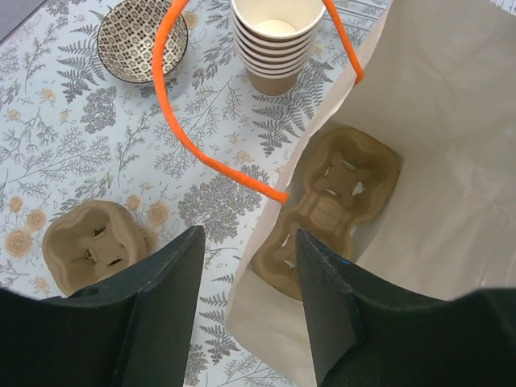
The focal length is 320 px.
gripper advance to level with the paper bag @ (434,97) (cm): 13.1
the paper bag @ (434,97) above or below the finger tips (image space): above
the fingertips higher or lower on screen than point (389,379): higher
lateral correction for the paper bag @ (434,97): right
